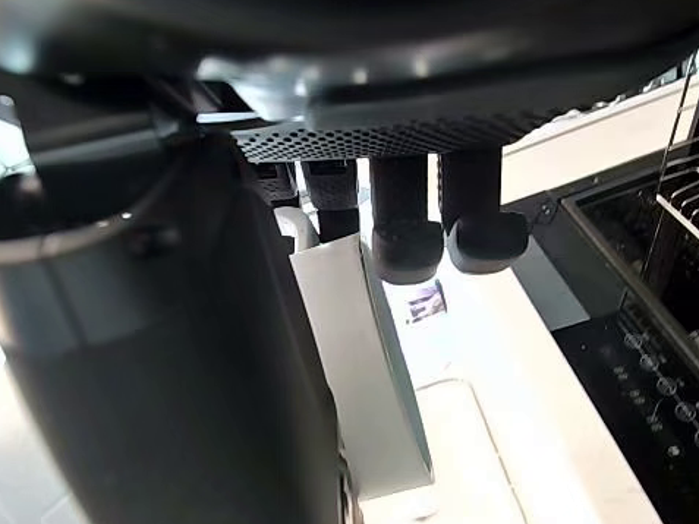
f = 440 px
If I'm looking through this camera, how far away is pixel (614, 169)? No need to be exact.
23 inches.
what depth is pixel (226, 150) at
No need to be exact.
2 inches.
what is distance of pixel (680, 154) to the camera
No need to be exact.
20 inches.
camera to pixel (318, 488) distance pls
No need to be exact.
3 inches.
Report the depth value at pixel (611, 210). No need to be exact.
21 inches.
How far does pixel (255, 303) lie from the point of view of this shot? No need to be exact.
2 inches.
